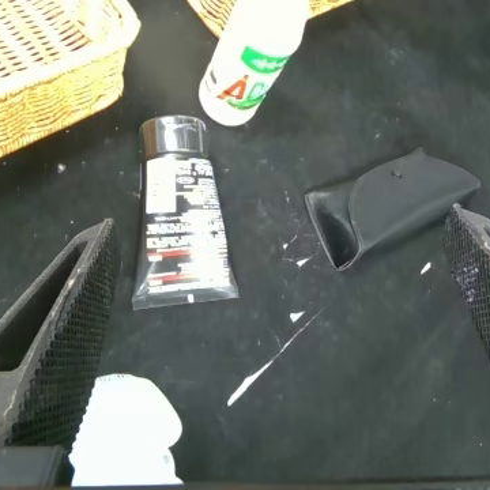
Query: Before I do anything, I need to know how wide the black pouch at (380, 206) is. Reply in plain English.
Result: Close to 67 mm.
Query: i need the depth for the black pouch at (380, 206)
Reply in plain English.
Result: It's about 372 mm away.
